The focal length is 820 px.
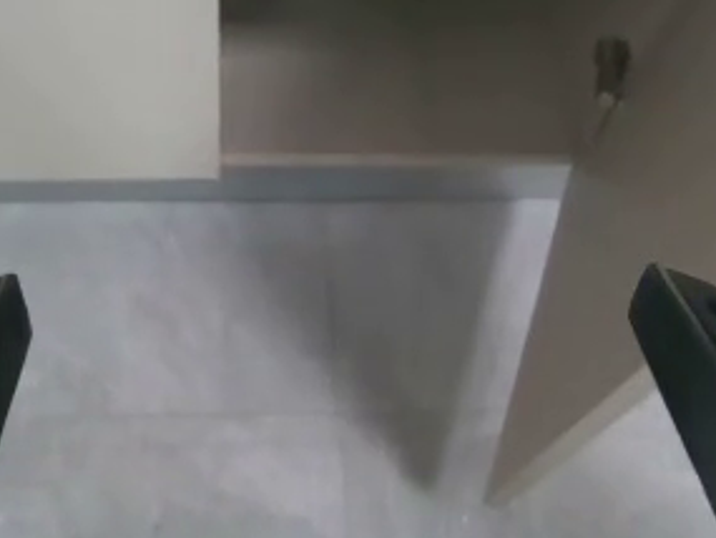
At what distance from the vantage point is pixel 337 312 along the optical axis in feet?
3.012

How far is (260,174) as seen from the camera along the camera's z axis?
0.887 meters

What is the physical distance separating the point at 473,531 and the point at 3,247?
593 millimetres

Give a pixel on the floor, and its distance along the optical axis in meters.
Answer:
[229, 499], 0.806 meters

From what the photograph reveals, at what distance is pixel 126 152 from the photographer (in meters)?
0.791

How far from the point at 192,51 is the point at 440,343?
0.420m

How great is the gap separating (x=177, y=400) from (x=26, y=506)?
18.4cm

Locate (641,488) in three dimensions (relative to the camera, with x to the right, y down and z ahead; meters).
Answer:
(0.295, 0.232, 0.876)

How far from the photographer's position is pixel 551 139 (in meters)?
0.889

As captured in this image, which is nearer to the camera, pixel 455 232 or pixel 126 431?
pixel 126 431

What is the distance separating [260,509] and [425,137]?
16.38 inches

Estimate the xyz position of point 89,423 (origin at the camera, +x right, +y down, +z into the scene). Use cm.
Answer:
(-27.9, 16.0, 81.5)

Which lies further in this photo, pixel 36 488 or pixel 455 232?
pixel 455 232

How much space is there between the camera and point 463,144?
0.871 metres

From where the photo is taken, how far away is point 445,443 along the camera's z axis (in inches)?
34.17

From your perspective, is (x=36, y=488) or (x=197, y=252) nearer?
(x=36, y=488)

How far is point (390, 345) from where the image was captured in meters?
0.909

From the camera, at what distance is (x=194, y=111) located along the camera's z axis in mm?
756
